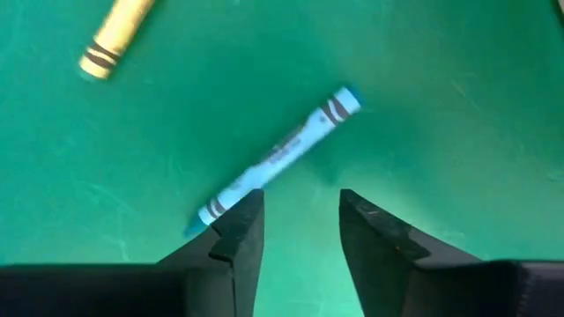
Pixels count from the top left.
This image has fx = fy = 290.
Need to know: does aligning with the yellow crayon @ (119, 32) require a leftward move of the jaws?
yes

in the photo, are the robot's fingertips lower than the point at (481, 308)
No.

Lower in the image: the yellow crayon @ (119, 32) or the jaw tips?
The jaw tips are lower in the image.

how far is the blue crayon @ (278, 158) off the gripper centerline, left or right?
Maybe 1.1 centimeters to the left.

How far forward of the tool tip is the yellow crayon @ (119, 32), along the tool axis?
1.1 centimeters forward.

